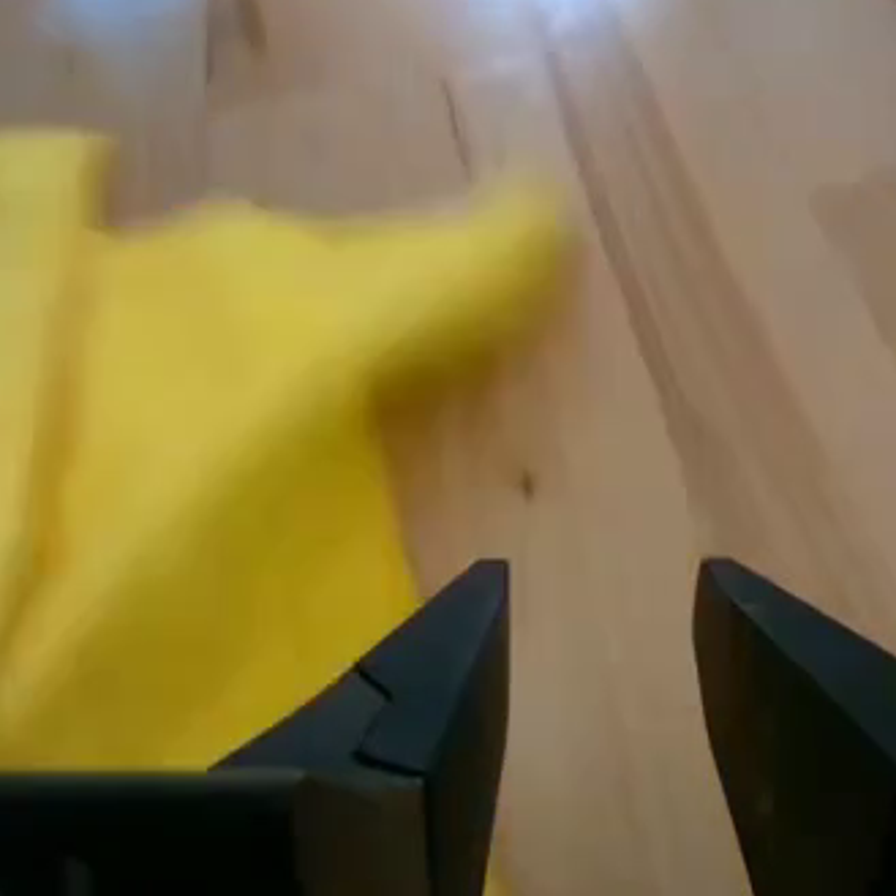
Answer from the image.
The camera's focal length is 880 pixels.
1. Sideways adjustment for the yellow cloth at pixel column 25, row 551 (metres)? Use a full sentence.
For the fingers to line up with the yellow cloth at pixel column 25, row 551, the hand should shift 0.107 metres left.
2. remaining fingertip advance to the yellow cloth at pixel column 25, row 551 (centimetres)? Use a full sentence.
Moving straight along its axis, the tool tip reaches the level of the yellow cloth at pixel column 25, row 551 after 5.8 centimetres.
